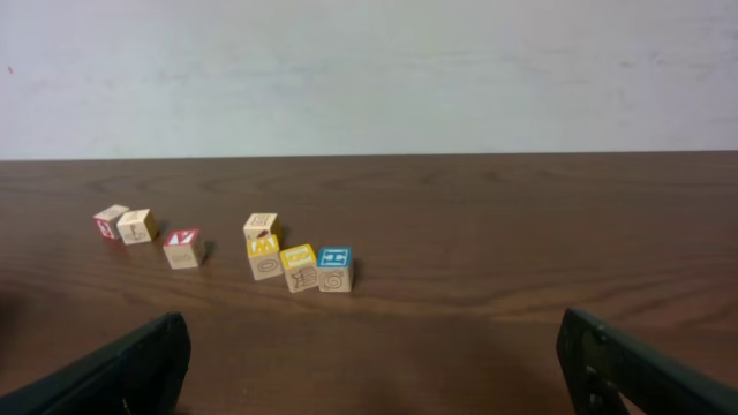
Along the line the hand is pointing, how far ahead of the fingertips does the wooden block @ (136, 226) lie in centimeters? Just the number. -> 30.3
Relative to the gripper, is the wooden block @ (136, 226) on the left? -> yes
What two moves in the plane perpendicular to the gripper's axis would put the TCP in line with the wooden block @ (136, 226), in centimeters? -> left 26.4, then down 12.7
